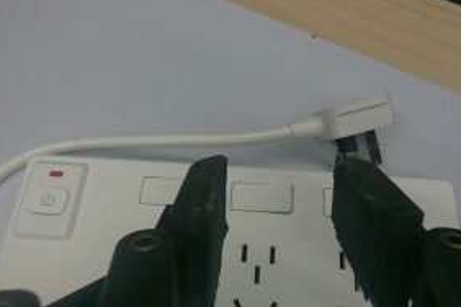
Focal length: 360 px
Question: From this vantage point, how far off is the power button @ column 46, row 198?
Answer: 17.0 centimeters

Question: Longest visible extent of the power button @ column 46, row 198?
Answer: 2.0 centimeters

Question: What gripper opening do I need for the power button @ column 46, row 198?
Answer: 1.4 centimeters

